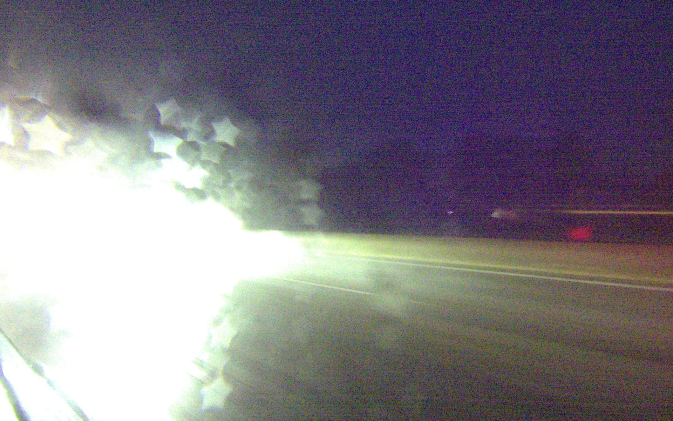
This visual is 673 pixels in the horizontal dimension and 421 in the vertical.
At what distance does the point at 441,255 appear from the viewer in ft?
36.5

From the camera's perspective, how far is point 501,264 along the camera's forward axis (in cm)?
985

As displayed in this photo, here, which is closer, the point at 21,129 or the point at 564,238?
the point at 21,129

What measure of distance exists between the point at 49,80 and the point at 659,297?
824cm

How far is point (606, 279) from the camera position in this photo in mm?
8120

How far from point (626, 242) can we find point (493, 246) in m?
2.98

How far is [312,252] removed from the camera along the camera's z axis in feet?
48.5

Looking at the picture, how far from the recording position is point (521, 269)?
371 inches

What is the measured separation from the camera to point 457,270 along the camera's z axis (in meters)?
9.44

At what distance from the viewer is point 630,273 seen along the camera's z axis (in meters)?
8.06

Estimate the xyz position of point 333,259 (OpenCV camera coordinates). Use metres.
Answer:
(0.07, 1.95, 13.91)

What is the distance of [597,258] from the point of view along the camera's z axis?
8598 mm

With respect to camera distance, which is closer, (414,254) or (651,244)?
(651,244)

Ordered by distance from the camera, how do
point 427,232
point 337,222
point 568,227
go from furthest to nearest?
point 568,227, point 337,222, point 427,232

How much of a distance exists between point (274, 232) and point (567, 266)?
11835 millimetres

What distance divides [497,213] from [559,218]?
778cm

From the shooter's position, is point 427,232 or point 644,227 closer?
point 427,232

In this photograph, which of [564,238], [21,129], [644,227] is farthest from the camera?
[644,227]

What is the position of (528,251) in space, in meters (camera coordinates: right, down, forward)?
(5.40, 1.11, 9.59)

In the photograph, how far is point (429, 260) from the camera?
442 inches

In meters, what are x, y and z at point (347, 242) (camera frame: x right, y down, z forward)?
(0.65, 1.29, 13.76)

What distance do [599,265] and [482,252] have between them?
9.07 ft

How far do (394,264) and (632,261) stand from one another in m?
5.64
